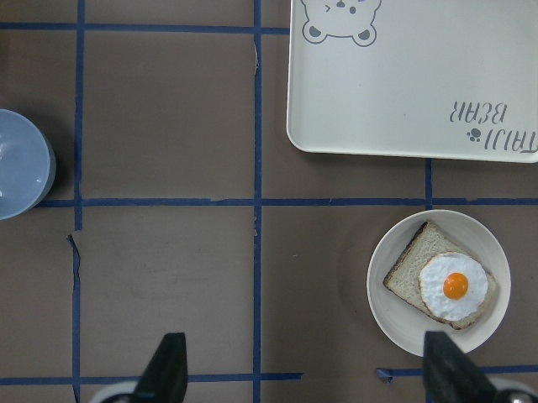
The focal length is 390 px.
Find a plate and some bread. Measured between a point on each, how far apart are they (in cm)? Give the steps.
Plate: at (402, 322), depth ≈ 53.1 cm
Bread: at (429, 243), depth ≈ 52.4 cm
Difference across the image ≈ 11.5 cm
Depth difference = 53.1 - 52.4 = 0.7 cm
Straight-line distance = sqrt(difference across the image^2 + depth difference^2) = sqrt(11.5^2 + 0.7^2) = 11.5 cm
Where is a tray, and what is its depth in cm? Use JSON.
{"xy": [432, 79], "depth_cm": 54.9}
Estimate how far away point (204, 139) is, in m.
0.53
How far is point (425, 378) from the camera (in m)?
0.14
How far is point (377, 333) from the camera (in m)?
0.54
